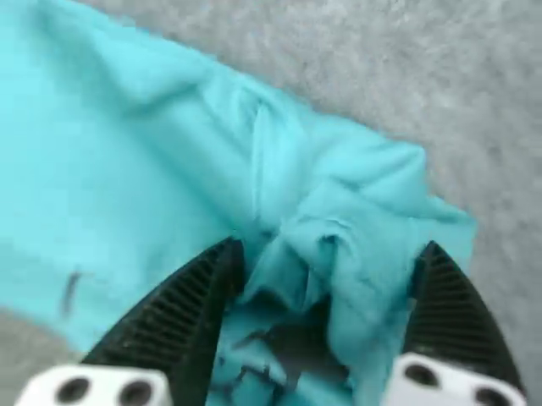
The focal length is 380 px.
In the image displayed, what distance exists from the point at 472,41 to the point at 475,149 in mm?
37

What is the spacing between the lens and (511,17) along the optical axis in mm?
124

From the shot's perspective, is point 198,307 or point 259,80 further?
point 259,80

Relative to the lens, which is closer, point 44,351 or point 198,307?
point 198,307

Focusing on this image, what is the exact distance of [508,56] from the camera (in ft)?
0.420

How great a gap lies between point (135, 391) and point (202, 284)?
0.036 m

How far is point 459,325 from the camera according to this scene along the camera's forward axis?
9.0 cm

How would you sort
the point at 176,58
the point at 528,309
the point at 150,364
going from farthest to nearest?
the point at 528,309, the point at 176,58, the point at 150,364

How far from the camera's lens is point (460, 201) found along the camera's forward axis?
14.4 cm

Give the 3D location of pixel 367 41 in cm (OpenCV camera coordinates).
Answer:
(3.3, -5.1, 12.5)

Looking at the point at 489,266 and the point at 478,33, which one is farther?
the point at 489,266

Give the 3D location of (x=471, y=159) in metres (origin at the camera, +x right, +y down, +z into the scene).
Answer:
(0.073, -0.014, 0.139)

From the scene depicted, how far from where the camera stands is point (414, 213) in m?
0.130

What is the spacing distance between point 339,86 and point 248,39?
3.3 centimetres

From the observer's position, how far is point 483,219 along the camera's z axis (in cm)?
14.7

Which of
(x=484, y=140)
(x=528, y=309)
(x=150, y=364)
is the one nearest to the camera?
(x=150, y=364)

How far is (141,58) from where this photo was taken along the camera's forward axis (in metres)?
0.117

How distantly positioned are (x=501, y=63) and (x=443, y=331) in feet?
0.308

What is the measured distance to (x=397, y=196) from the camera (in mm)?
126

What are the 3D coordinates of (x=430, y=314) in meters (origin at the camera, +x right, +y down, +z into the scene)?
(0.040, 0.028, 0.094)

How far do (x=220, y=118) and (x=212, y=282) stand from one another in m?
0.051

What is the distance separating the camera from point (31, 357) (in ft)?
0.536

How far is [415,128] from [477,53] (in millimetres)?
30
